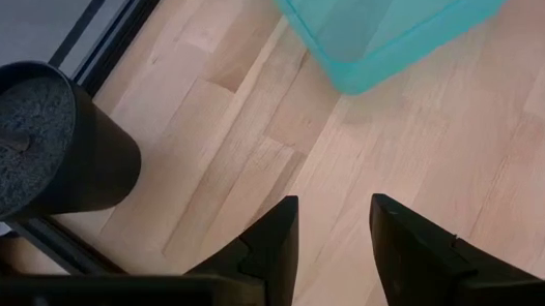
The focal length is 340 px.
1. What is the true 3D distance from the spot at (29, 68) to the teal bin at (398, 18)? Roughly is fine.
Roughly 32 cm.
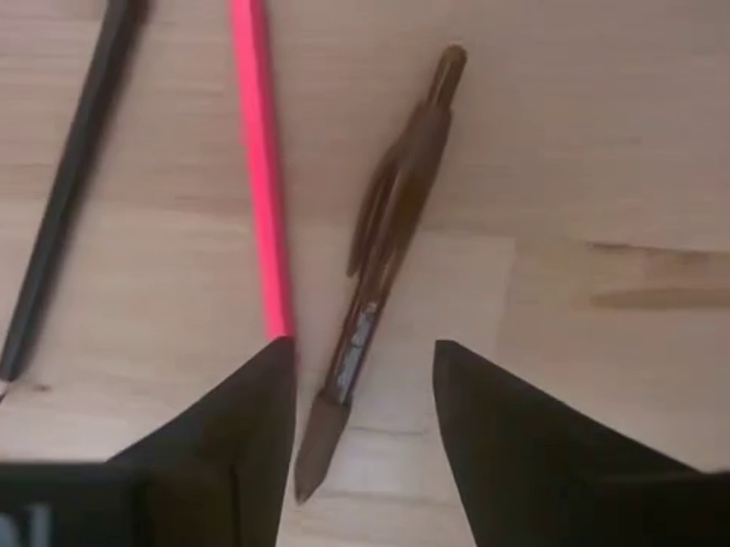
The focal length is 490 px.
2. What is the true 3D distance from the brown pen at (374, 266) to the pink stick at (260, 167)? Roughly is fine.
Roughly 4 cm.
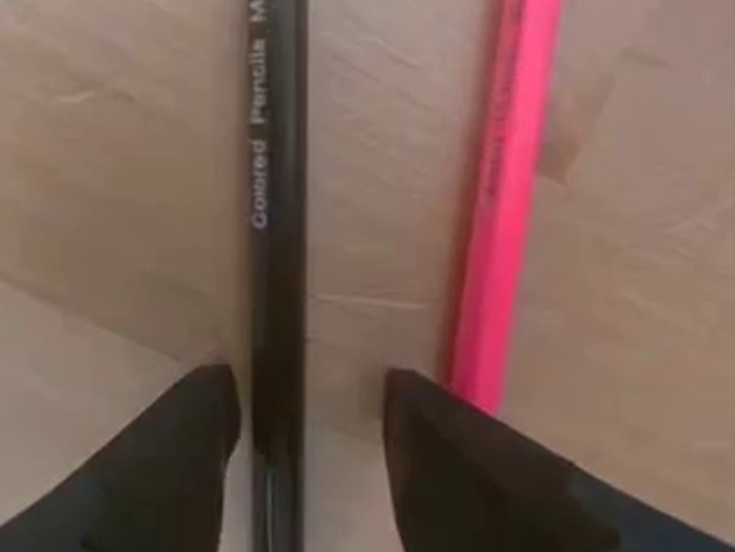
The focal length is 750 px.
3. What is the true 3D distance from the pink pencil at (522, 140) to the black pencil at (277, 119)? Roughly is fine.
Roughly 3 cm.
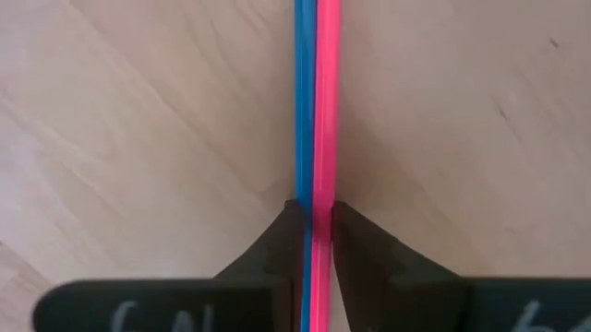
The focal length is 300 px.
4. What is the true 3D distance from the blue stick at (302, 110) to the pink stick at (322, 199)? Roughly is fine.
Roughly 3 cm.
